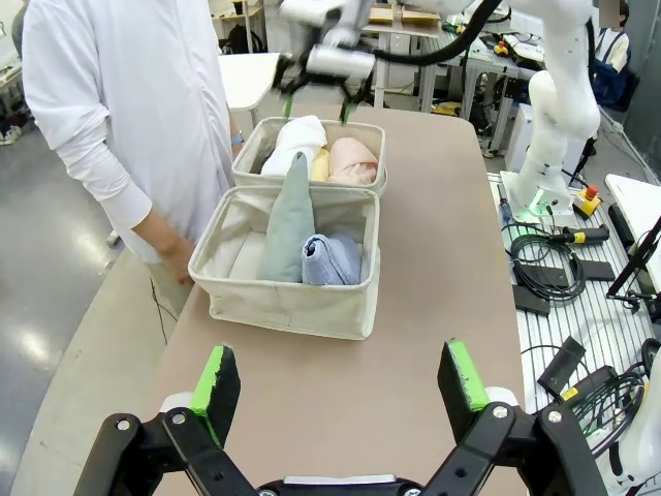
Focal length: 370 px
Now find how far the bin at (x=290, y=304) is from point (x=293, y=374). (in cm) 11.2
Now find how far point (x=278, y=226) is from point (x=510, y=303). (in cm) 44.2
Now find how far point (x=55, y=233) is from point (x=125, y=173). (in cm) 205.3
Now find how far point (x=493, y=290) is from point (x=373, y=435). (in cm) 35.1
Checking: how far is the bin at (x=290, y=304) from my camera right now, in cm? 54.7
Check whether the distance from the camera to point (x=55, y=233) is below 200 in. yes
